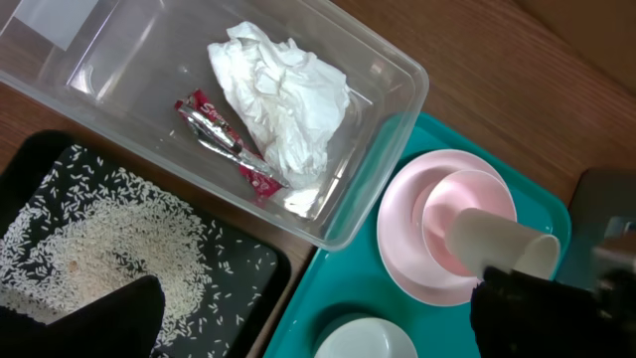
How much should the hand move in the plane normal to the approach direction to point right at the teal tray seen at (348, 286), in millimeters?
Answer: Right 34mm / down 206mm.
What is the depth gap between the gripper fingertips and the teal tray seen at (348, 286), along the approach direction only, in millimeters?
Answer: 213mm.
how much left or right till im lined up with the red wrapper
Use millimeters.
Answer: Left 57mm.
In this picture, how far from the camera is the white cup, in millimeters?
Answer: 309mm.
